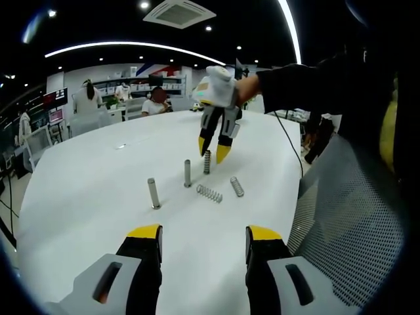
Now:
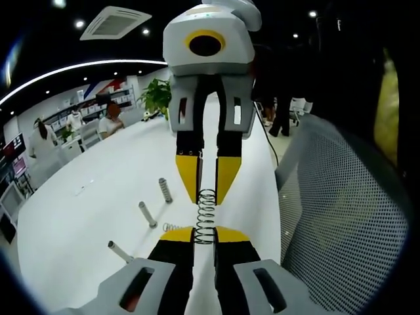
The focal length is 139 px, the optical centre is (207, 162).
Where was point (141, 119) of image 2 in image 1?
[189, 109]
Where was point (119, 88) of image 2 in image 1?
[173, 75]
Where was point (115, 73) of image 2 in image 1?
[171, 60]
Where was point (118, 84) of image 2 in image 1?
[172, 72]
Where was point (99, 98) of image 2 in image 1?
[151, 79]
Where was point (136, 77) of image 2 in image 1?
[191, 69]
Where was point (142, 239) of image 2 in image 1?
[173, 194]
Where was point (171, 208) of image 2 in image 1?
[206, 179]
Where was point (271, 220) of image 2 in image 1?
[286, 212]
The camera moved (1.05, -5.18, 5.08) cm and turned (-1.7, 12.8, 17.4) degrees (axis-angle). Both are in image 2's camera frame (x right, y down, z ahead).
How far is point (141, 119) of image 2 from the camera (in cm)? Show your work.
Same point in image 1: (189, 109)
Lens distortion: too large to triangulate
Estimated depth ≈ 136.9 cm
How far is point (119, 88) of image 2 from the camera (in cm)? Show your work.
Same point in image 1: (173, 75)
Lens distortion: too large to triangulate
Estimated depth ≈ 447.8 cm
